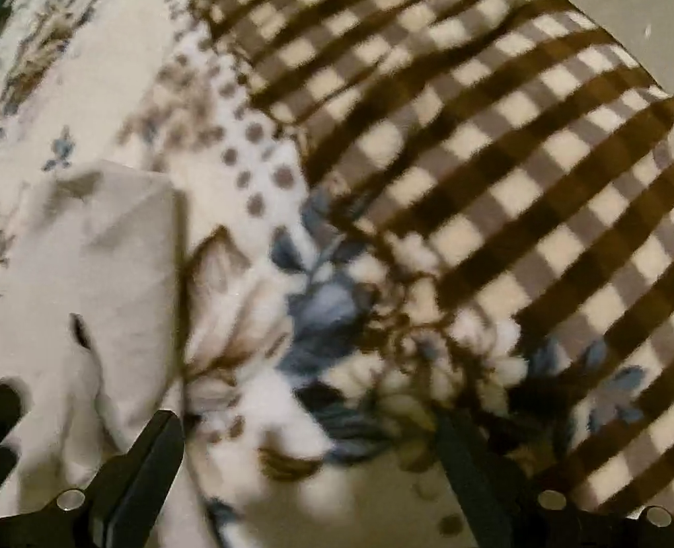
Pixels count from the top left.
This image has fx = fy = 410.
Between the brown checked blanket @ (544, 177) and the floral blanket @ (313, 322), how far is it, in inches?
4.7 inches or so.
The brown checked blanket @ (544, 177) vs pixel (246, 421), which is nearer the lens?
Closer: the brown checked blanket @ (544, 177)
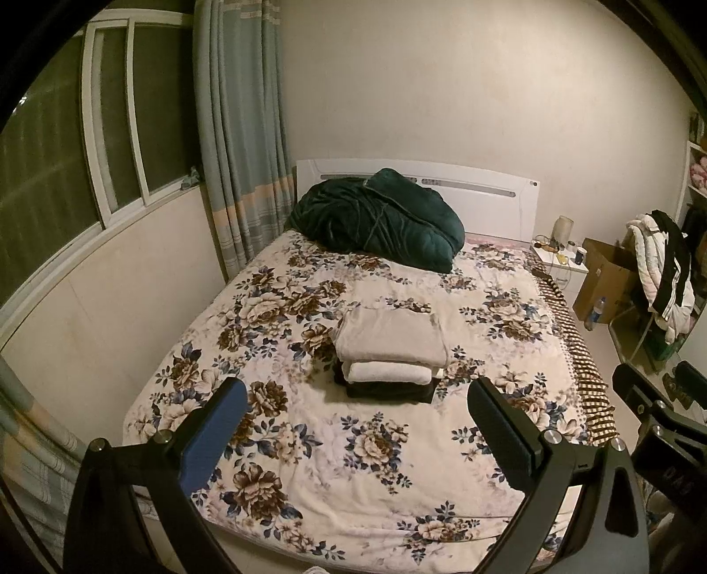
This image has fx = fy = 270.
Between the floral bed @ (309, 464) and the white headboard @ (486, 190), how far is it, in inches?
80.0 inches or so.
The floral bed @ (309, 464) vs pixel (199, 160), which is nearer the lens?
Closer: the floral bed @ (309, 464)
